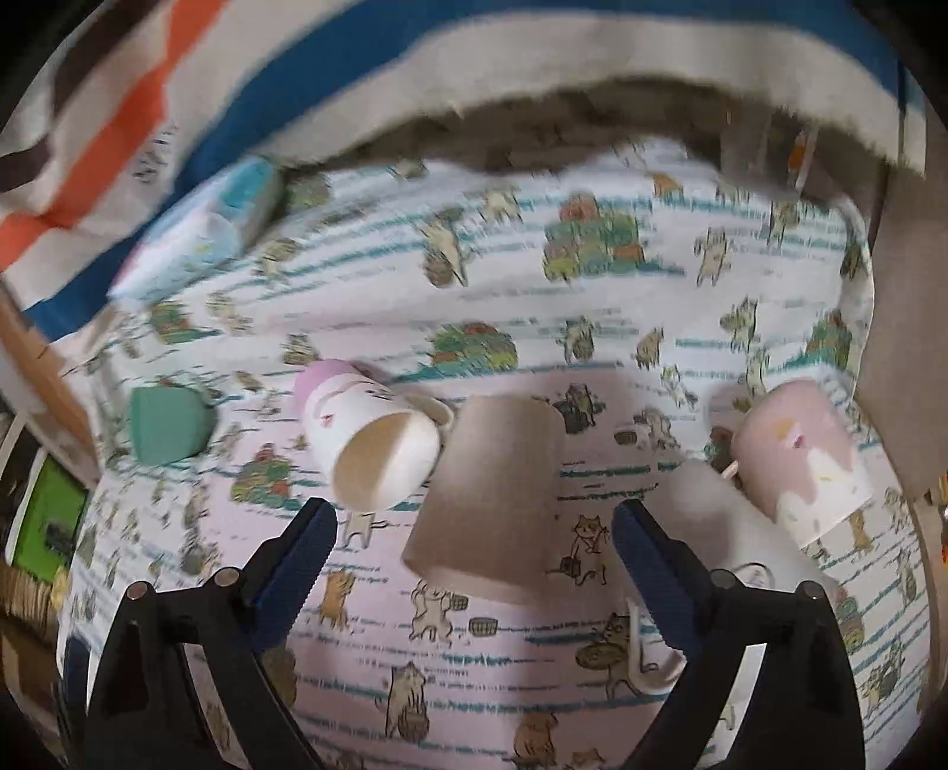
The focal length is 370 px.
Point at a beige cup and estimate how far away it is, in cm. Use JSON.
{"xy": [485, 517], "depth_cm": 15.7}
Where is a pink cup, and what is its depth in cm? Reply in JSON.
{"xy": [775, 455], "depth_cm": 14.8}
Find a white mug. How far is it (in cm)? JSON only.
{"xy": [373, 445], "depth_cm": 26.0}
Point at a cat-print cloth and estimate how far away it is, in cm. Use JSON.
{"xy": [630, 289], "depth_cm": 24.3}
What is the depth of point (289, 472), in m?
0.276
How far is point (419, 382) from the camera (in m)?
0.318
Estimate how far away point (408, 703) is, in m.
0.152
